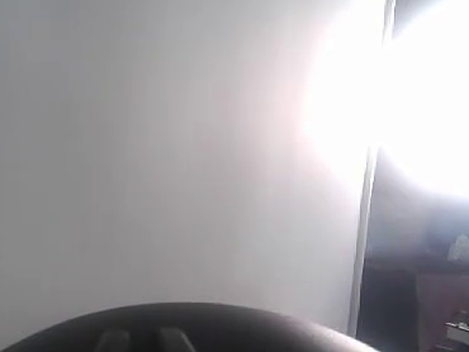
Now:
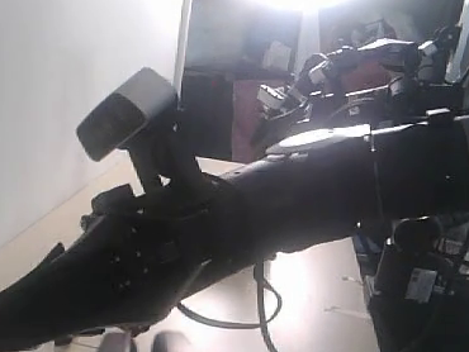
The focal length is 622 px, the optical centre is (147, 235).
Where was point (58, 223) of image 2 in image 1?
out of view
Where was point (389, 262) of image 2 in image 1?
out of view
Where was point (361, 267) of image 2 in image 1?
out of view
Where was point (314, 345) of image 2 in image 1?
out of view
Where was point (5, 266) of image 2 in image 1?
out of view
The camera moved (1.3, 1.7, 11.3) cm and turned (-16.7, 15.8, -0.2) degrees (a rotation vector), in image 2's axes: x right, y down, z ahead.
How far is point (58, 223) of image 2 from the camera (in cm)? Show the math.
Match in image 1: out of view, so can't triangulate
Estimated depth ≈ 125.7 cm
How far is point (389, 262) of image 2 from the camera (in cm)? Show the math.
Match in image 1: out of view, so can't triangulate
Estimated depth ≈ 100.8 cm
